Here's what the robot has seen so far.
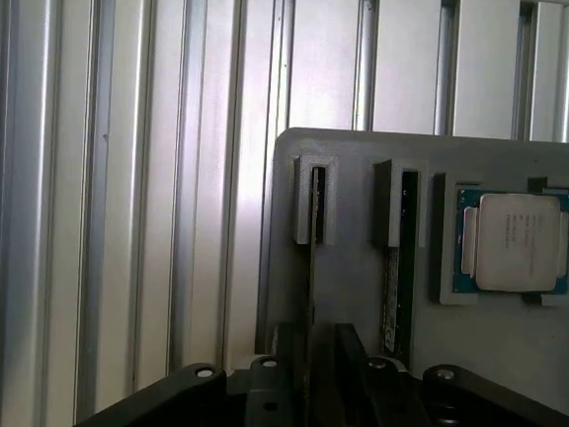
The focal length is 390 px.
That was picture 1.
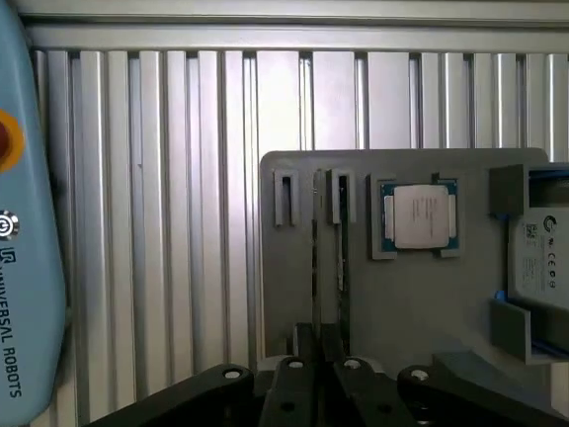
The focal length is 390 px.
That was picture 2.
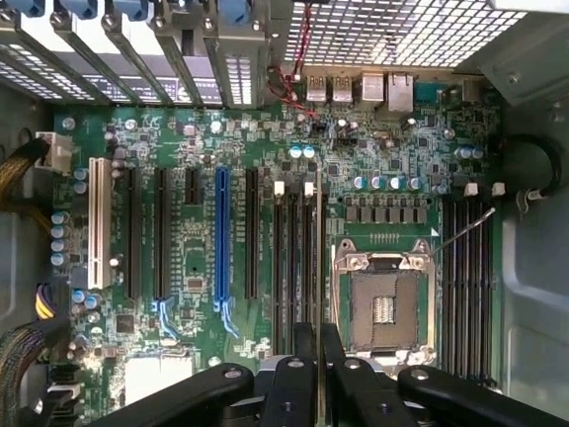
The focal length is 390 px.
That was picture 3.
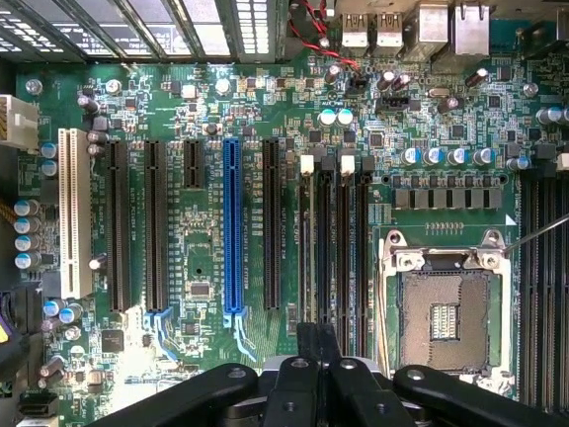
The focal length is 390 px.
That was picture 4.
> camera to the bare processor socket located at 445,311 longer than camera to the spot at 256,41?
yes
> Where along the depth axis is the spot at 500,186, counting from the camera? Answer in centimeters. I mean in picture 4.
21.6
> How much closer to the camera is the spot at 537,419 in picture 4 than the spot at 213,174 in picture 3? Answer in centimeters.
19.4
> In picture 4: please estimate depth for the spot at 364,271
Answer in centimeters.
21.2
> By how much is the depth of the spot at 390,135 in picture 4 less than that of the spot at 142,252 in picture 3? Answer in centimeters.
5.5
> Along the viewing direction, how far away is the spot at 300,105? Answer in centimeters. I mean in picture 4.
21.2
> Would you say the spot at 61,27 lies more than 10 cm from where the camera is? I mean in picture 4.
yes
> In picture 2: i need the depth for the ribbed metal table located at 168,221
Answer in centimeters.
26.9
